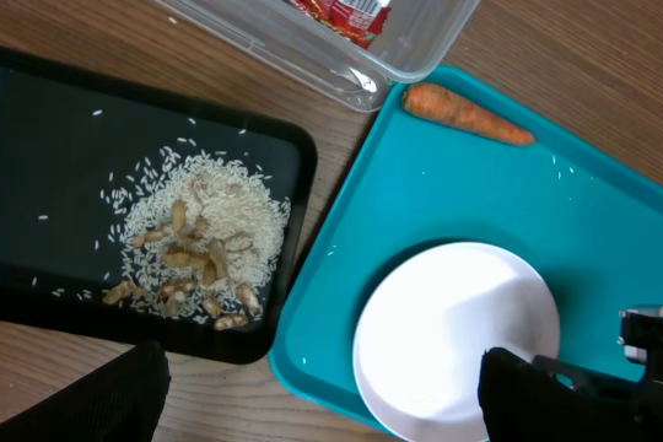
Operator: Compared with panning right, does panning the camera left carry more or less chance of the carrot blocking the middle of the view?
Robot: Less.
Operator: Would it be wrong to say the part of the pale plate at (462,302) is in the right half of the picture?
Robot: No.
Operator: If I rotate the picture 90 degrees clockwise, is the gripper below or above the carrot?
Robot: Above.
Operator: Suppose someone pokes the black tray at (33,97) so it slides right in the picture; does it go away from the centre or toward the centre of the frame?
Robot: Toward the centre.
